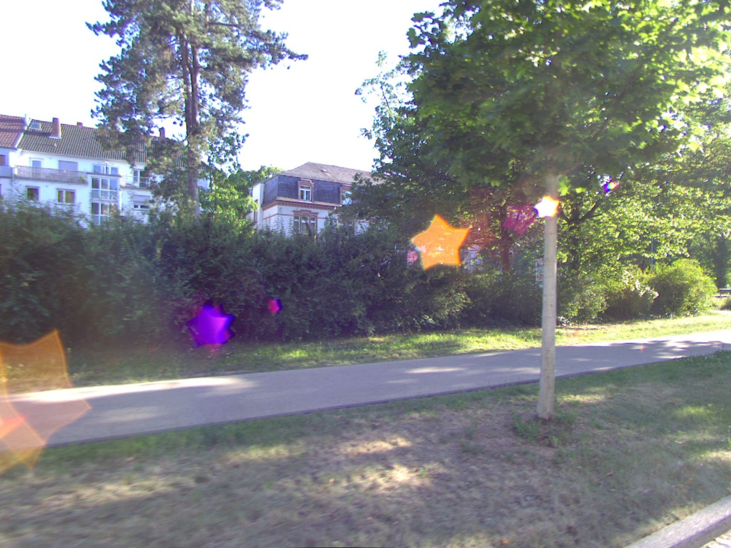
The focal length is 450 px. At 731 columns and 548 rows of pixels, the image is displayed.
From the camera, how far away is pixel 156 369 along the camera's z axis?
23.7 feet

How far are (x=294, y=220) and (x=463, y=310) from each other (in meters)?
43.4

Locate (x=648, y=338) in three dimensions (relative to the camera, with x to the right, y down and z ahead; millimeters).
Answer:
(7481, 1640, 12265)

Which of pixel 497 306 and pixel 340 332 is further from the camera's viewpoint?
pixel 497 306

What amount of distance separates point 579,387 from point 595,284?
10229mm

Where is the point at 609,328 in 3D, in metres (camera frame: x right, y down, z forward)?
(7.35, 1.59, 13.95)

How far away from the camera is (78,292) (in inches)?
261

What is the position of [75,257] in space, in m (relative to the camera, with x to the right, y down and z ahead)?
(-4.49, -0.25, 6.74)

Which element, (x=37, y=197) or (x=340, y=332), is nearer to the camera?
(x=340, y=332)

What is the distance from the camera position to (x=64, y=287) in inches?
275

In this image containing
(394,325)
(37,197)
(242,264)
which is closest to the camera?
(242,264)

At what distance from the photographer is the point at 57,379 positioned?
6469 millimetres

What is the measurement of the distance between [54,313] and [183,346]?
1.96m

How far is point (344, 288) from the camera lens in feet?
30.4

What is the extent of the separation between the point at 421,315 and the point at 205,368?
5016 millimetres

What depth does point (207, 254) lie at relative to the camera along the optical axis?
793 cm

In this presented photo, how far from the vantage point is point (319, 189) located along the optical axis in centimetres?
5417

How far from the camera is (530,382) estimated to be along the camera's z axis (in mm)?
7121

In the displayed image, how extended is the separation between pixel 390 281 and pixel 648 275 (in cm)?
1364

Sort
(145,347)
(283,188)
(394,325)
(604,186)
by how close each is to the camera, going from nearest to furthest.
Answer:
(604,186), (145,347), (394,325), (283,188)

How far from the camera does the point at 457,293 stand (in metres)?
11.2

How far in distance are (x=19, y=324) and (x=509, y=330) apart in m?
10.6

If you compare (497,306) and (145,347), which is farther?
(497,306)
